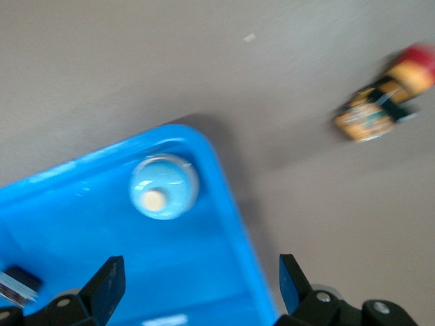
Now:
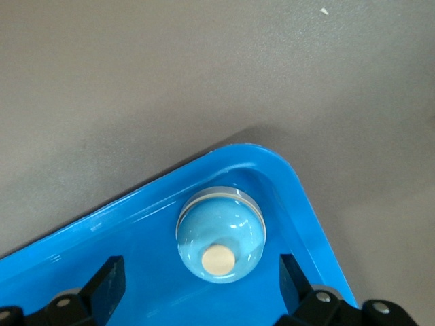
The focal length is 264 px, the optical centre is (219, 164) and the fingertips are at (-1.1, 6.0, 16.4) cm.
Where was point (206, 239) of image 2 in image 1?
[149, 187]
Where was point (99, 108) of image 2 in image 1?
[88, 86]
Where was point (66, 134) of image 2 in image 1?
[64, 102]
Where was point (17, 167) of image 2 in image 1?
[27, 121]
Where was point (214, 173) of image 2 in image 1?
[158, 142]
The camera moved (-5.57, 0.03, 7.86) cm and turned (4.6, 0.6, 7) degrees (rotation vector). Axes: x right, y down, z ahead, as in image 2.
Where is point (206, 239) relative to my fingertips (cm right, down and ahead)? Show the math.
Match in image 1: (149, 187)
Lens distortion: small
Without the rotation = (149, 187) rotated by (-4.6, -0.6, -7) degrees = (150, 217)
Parallax in x = 150 − 206 = -56 px
Pixels from centre = 150 − 219 = -69 px
Depth = (focal length × move right − pixels from centre × move ahead) ÷ parallax = (264 × (-5.57) − (-69) × 7.86) ÷ (-56) = (-1470.48 − (-542.34)) ÷ (-56) = -928.14 ÷ (-56) = 16.6 cm
Right of the camera = (x − centre x) × depth ÷ focal length = (206 − 219) × 16.6 ÷ 264 = -0.8 cm
Down from the camera = (y − centre y) × depth ÷ focal length = (239 − 164) × 16.6 ÷ 264 = 4.7 cm
From the fingertips = (right, down, depth) − fingertips = (-0.8, 4.7, 16.6) − (-1.1, 6.0, 16.4) = (0.3, -1.3, 0.2) cm
Between the fingers? maybe
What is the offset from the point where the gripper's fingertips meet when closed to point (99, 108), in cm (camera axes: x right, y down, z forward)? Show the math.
Match in image 1: (88, 86)
Lens distortion: small, but the point shifts too little to triangulate reliably
Estimated depth ≈ 18.2 cm
Right of the camera = (x − centre x) × depth ÷ focal length = (99 − 219) × 18.2 ÷ 264 = -8.3 cm
Down from the camera = (y − centre y) × depth ÷ focal length = (108 − 164) × 18.2 ÷ 264 = -3.9 cm
From the fingertips = (right, down, depth) − fingertips = (-8.3, -3.9, 18.2) − (-1.1, 6.0, 16.4) = (-7.2, -9.9, 1.8) cm
Between the fingers? no
